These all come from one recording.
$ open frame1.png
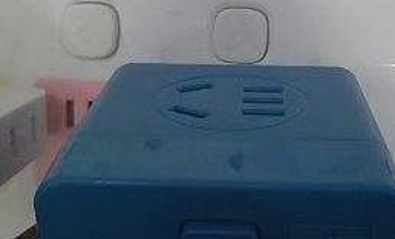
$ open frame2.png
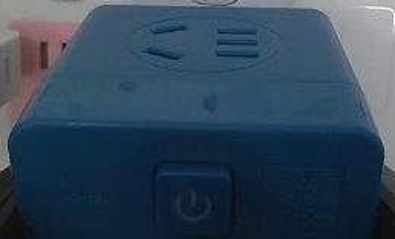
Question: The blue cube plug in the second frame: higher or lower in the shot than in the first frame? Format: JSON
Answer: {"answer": "higher"}

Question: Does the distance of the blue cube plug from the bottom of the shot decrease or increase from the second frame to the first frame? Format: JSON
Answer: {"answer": "decrease"}

